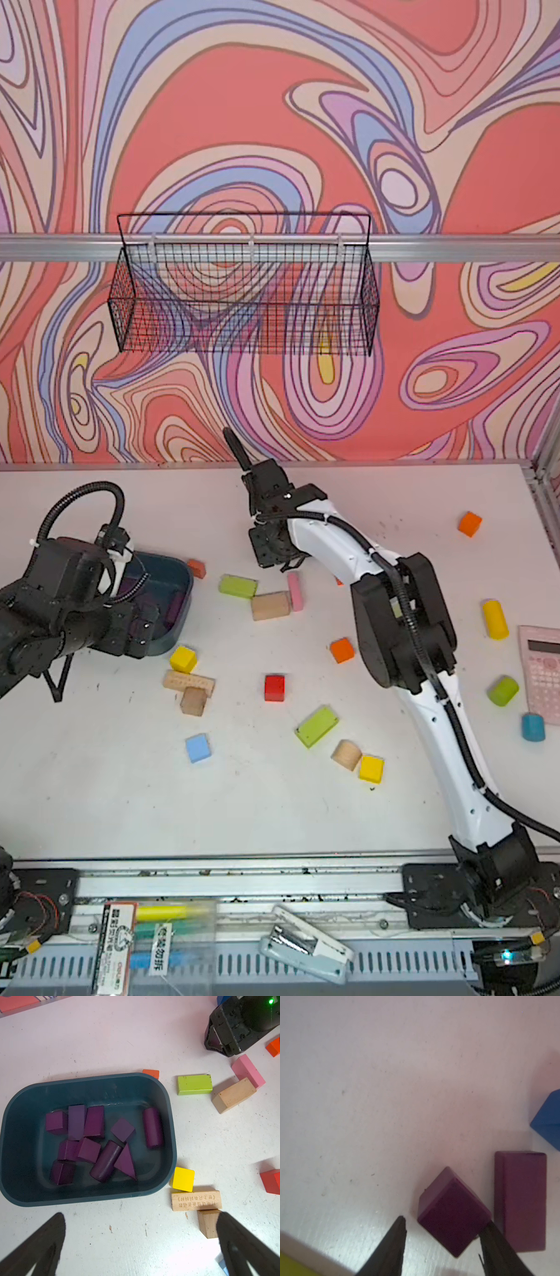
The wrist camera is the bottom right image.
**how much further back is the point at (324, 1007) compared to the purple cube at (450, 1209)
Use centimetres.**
It's 2.9 cm farther away.

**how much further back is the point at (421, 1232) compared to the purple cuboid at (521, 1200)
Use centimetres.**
It's 2.1 cm farther away.

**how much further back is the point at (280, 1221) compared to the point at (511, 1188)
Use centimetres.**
It's 2.5 cm farther away.

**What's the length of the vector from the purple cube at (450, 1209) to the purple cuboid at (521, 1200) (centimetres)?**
The distance is about 4.9 cm.

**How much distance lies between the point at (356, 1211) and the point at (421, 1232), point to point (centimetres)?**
The distance is about 4.7 cm.

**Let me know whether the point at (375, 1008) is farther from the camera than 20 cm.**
no

